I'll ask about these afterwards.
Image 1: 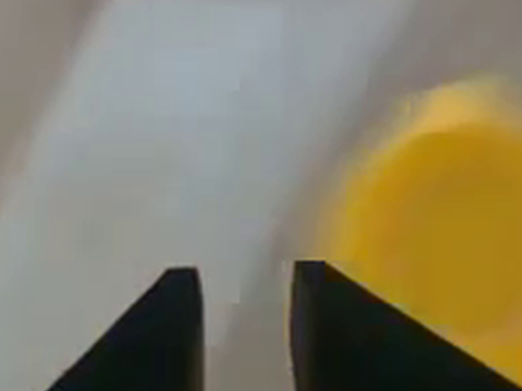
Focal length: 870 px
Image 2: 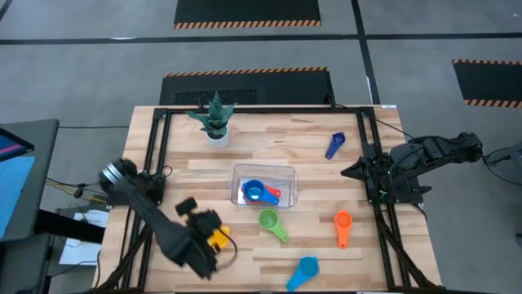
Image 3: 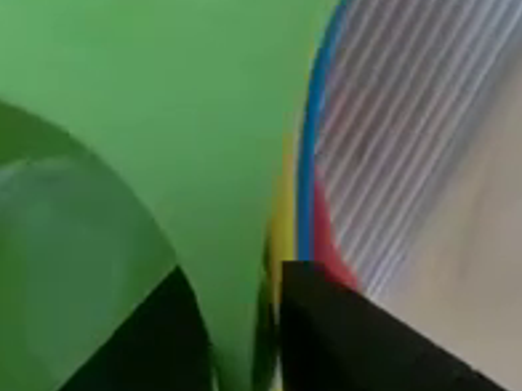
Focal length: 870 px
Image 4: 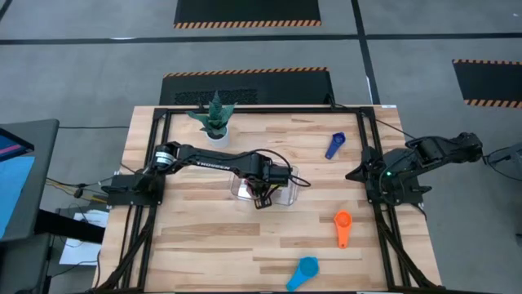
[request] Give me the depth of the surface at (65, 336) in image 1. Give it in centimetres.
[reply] 28.9
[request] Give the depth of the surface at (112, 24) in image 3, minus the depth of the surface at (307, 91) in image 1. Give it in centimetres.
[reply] -17.1
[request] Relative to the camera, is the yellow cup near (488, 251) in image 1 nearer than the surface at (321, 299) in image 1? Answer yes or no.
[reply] No
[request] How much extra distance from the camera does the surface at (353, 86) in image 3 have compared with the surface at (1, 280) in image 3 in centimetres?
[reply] 3.9
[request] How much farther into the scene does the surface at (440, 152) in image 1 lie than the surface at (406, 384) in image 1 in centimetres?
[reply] 18.0
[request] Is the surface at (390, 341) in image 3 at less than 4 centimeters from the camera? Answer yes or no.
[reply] No
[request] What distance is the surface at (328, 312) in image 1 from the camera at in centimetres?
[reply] 9.2
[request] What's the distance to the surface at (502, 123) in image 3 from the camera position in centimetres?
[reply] 18.1
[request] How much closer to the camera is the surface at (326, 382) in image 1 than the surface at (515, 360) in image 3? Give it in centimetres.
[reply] 10.8
